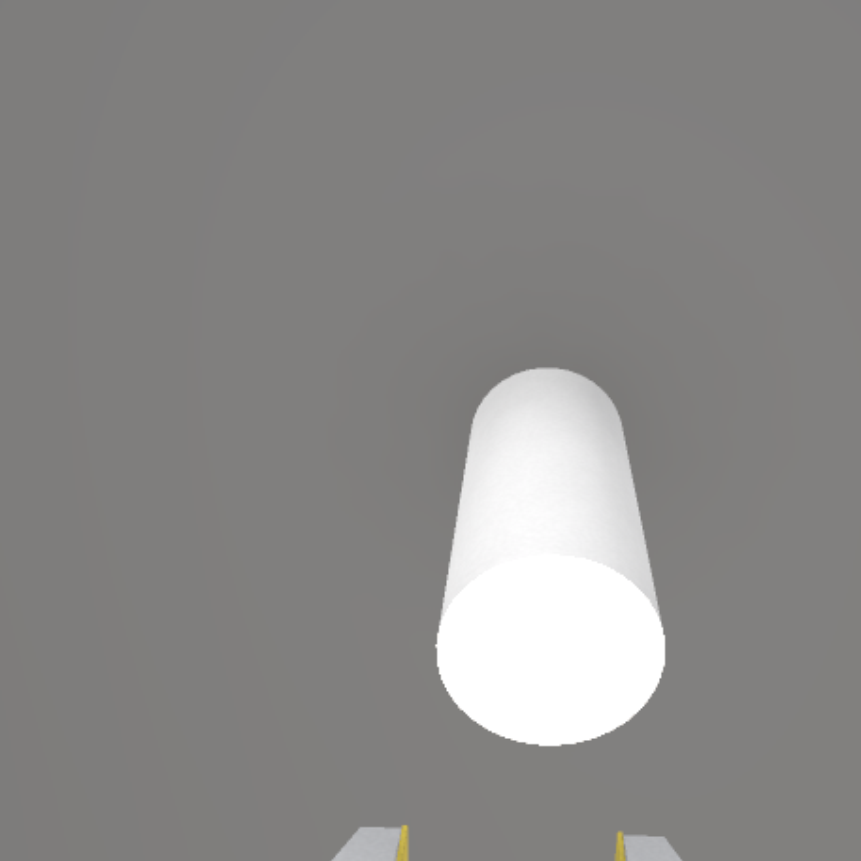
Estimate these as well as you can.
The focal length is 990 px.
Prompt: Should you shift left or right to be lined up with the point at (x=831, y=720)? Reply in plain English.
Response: In this image, the point at (x=831, y=720) sits on the gripper's right.

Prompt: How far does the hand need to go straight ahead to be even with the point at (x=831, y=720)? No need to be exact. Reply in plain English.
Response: The point at (x=831, y=720) lies ahead of the gripper tips, along the gripper axis, by 8 cm.

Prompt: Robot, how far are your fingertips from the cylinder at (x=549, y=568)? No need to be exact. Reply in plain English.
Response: From the fingertips, the distance to the cylinder at (x=549, y=568) comes to 4 cm.

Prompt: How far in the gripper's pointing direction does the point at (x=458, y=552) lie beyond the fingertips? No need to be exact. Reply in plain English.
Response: The fingertips would draw even with the point at (x=458, y=552) after a forward move of 2 cm.

